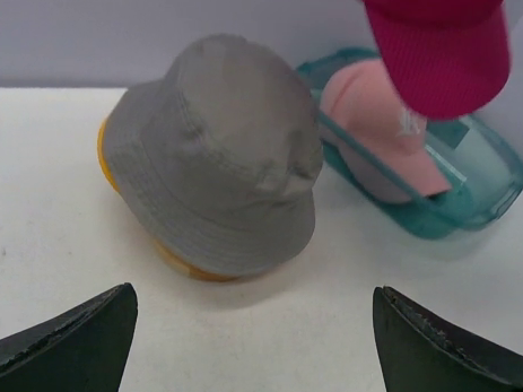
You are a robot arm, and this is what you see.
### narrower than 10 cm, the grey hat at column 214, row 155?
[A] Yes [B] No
B

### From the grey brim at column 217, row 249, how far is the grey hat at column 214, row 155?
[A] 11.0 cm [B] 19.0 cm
A

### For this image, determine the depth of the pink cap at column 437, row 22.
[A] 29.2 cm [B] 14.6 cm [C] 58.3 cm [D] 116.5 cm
A

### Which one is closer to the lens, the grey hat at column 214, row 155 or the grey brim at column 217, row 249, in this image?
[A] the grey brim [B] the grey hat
B

